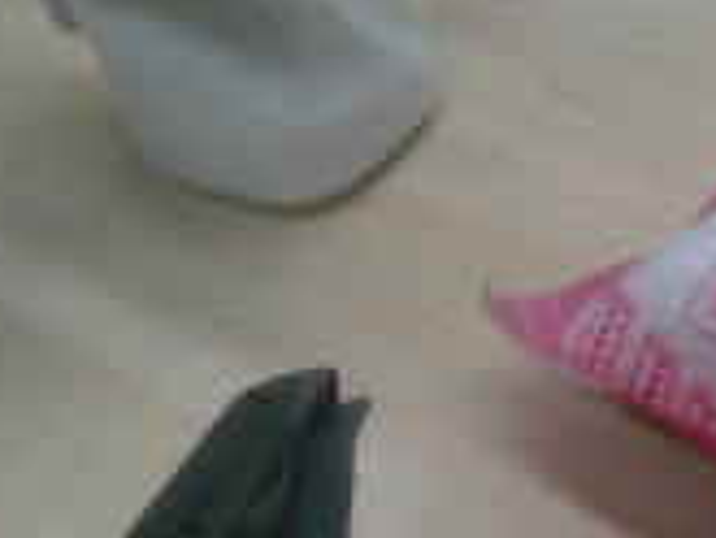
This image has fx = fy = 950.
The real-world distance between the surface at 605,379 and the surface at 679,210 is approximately 0.071 metres.
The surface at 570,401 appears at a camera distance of 0.189 metres.
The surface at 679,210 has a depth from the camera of 0.223 metres.
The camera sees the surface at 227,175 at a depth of 0.249 metres.
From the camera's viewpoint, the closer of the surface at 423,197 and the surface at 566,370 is the surface at 566,370.
